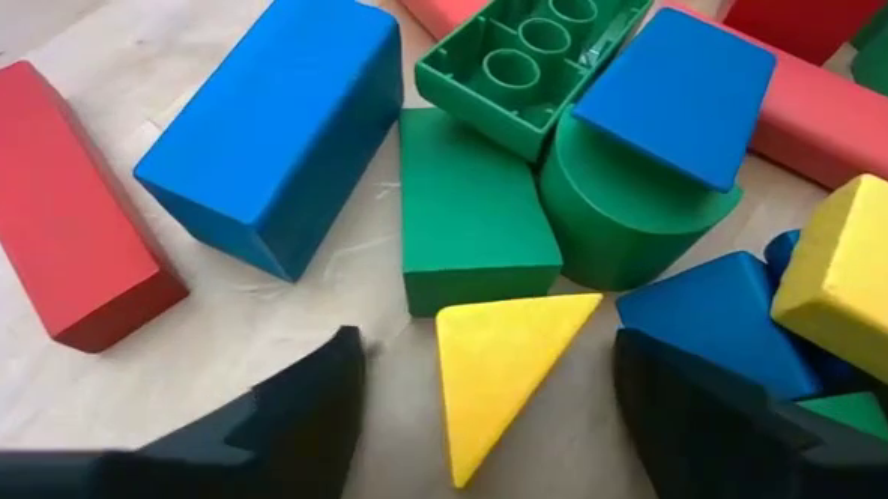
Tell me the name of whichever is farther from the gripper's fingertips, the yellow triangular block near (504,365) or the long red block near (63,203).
the long red block
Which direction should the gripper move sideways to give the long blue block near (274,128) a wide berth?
right
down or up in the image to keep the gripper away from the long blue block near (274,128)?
down
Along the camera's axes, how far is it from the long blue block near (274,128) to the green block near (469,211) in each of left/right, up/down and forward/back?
0.039 metres right, 0.016 metres down and 0.006 metres forward
